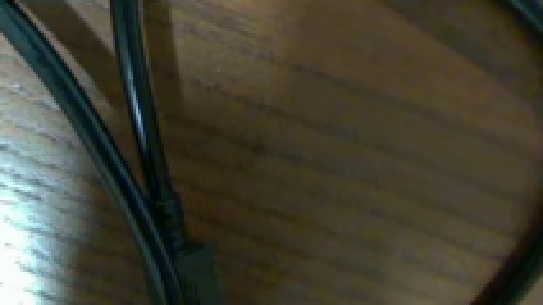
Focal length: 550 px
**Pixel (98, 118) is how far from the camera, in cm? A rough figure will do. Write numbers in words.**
Nine centimetres.

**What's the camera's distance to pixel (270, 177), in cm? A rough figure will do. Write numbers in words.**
Ten centimetres.

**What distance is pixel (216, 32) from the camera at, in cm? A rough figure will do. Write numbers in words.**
Nine centimetres.

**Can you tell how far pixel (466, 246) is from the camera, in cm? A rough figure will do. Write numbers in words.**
Eleven centimetres.

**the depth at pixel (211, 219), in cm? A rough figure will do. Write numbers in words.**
Ten centimetres.

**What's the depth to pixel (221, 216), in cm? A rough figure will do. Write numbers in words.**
Ten centimetres.

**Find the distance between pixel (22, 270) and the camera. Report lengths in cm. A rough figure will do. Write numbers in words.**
Nine centimetres.

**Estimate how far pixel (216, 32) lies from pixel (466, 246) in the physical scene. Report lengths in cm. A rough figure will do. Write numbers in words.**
Six centimetres.

